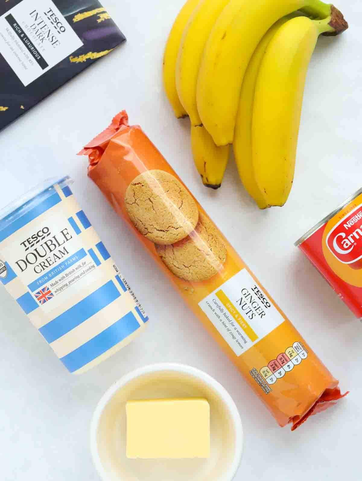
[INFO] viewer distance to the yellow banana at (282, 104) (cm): 43.1
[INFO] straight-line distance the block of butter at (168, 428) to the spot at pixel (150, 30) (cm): 30.3
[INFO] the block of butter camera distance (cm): 43.9
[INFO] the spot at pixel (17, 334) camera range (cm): 49.4
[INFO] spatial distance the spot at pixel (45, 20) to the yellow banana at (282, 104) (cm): 19.7
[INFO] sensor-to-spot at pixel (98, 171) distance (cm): 45.0
